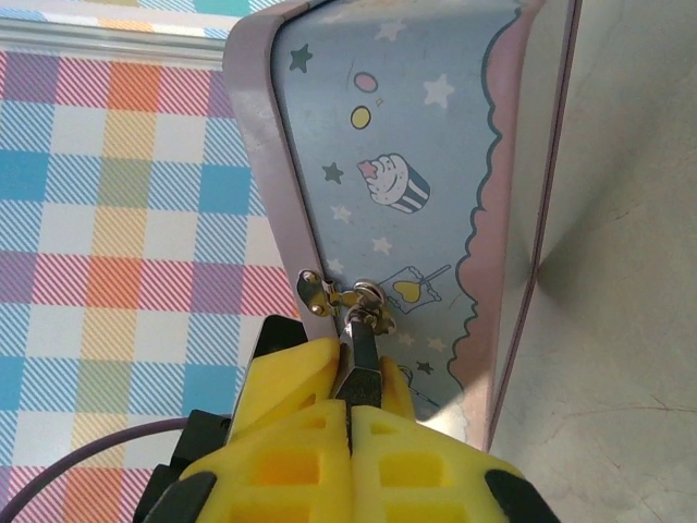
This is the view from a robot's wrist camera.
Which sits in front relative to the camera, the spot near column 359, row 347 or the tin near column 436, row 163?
Going with the tin.
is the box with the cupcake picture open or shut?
looks shut
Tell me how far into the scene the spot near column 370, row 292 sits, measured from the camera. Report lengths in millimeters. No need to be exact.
136 mm or so.
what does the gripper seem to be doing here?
working on the box's metal latch
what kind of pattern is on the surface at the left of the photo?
it's a colourful checked pattern with blue, white, red, orange and purple squares.
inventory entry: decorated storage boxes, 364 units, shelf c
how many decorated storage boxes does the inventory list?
364 units
